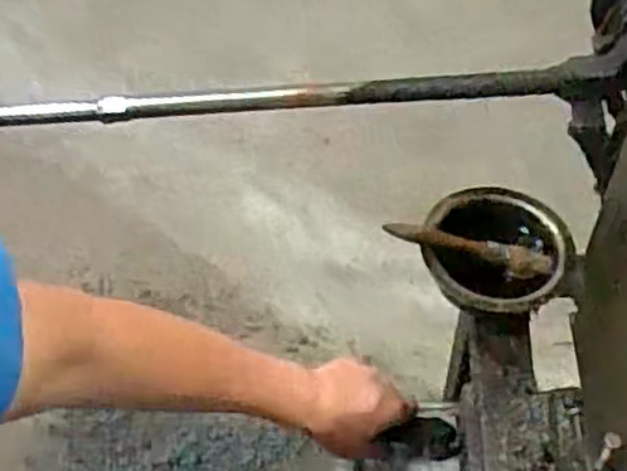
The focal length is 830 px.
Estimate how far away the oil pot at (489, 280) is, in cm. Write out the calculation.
Endpoints: (420, 249), (575, 249)
Physical size ≈ 14.0 cm
Size in the image = 575 - 420 = 155 px
Depth = focal length × physical size / size in the image = 830 × 14.0 / 155 = 75.0 cm
